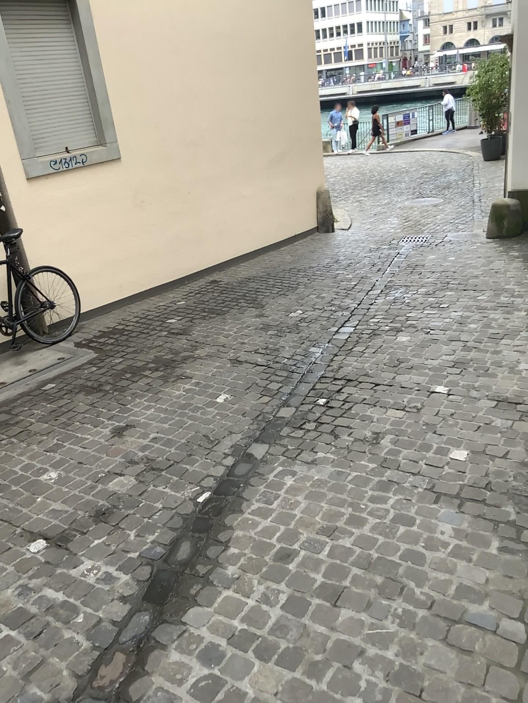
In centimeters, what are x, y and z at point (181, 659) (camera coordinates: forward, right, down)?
(189, -26, 102)

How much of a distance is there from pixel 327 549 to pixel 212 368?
2.20 meters

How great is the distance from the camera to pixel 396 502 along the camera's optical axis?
256 cm

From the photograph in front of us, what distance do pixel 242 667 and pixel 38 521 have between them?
1316mm

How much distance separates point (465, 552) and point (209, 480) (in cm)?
125

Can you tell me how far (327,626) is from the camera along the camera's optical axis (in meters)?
1.95

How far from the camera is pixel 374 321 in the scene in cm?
490

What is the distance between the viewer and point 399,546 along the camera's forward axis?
2.29m

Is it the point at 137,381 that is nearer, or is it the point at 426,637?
the point at 426,637

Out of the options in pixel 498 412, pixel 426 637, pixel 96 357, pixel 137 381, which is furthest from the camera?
pixel 96 357

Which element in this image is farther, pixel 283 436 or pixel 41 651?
pixel 283 436

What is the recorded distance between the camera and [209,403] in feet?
12.3

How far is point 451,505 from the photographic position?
8.18ft

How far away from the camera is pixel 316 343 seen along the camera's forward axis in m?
4.61

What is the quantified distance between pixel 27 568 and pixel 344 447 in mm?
1592

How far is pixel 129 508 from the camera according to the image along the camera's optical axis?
274cm

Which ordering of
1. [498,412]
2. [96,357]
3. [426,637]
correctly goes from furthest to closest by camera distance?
[96,357] → [498,412] → [426,637]

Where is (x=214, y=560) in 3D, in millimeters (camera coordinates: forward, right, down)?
(2344, -193, 868)

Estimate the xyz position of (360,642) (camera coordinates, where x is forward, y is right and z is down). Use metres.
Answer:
(1.87, 0.31, 0.96)

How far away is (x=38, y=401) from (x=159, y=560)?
2.03m

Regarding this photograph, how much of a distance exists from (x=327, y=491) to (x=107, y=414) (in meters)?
1.65

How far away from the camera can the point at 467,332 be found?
14.6 ft

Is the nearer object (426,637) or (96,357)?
(426,637)
